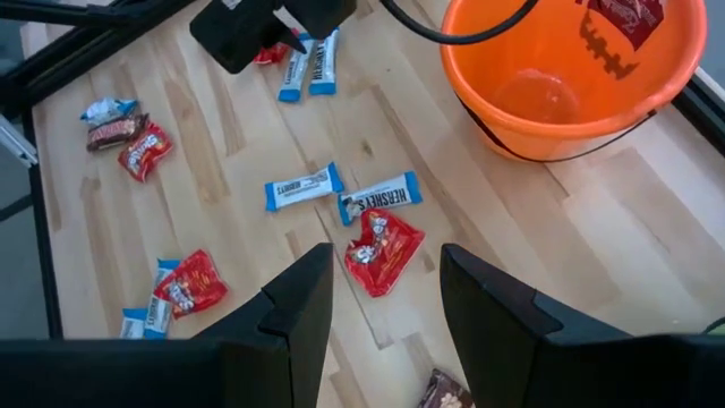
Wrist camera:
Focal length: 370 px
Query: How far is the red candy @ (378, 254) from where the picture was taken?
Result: approx. 36.8 cm
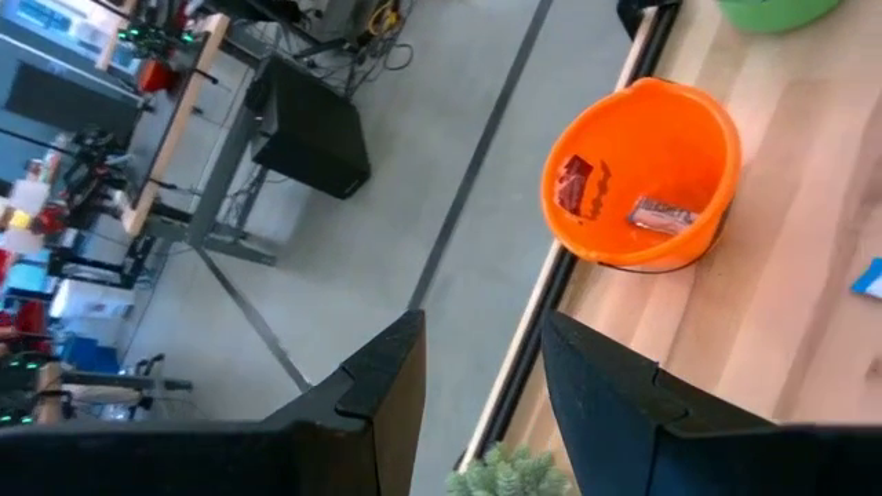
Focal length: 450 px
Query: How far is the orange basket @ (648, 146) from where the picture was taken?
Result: approx. 45.6 cm
